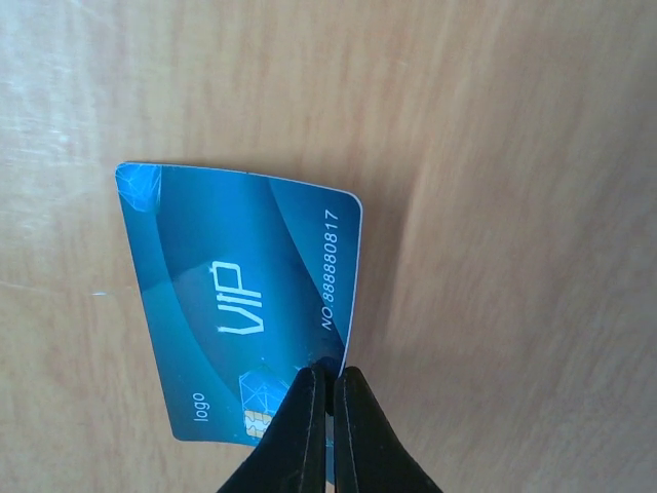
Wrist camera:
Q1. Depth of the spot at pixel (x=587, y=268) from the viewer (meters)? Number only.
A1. 0.098

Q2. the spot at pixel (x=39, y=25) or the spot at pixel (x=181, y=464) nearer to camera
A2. spot at pixel (x=39, y=25)

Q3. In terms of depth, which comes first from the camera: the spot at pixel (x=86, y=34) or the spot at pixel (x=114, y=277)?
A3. spot at pixel (x=86, y=34)

